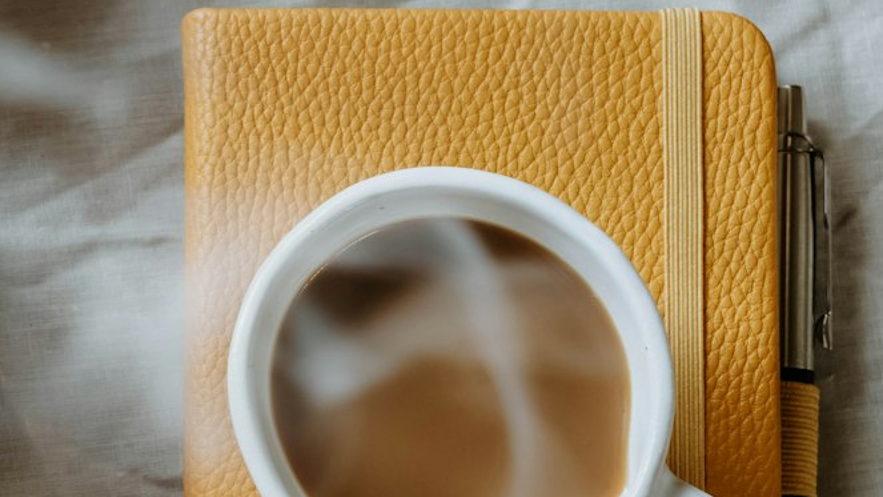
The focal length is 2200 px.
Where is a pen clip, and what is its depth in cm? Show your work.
Pixel: (819, 235)
Opposite edges: (797, 88), (810, 368)
Apparent span = sqrt((810 - 797)^2 + (368 - 88)^2) = 280 px
Real span ≈ 6.1 cm
Depth = focal length * real span / apparent span = 2200 * 6.1 / 280 = 47.9 cm
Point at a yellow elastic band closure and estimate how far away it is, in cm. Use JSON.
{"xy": [686, 444], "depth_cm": 45.7}
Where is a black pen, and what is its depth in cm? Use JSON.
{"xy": [801, 372], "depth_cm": 47.3}
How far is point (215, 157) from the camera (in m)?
0.459
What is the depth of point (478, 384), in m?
0.423
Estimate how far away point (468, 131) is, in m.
0.459
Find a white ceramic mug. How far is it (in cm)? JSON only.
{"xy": [651, 404], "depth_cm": 40.4}
